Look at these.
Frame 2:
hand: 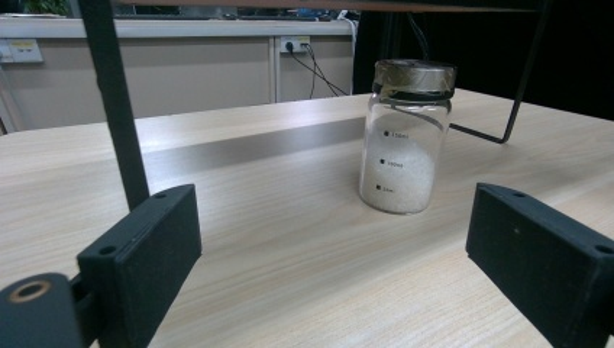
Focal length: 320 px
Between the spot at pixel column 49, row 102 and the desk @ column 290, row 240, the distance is 143.6 centimeters.
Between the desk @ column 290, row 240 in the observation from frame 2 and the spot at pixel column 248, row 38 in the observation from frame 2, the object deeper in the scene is the spot at pixel column 248, row 38 in the observation from frame 2.
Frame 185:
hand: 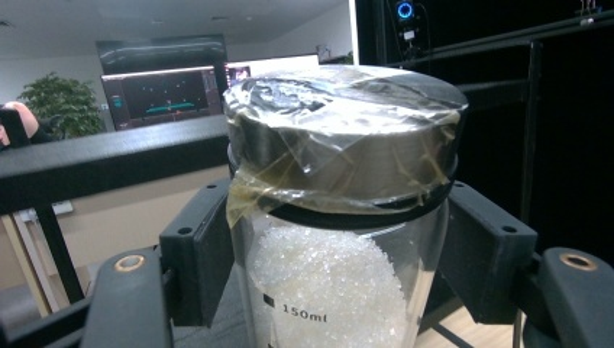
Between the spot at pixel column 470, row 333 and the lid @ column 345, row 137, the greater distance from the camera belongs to the spot at pixel column 470, row 333.
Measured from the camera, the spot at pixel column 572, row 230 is 90.4 centimeters away.
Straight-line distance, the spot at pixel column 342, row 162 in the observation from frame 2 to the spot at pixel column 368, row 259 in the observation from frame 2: 18.6 centimeters.
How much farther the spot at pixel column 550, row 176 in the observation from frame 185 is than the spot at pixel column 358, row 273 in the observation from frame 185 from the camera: 85.2 centimeters.
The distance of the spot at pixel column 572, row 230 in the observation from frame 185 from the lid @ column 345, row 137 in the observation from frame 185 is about 115.1 centimeters.
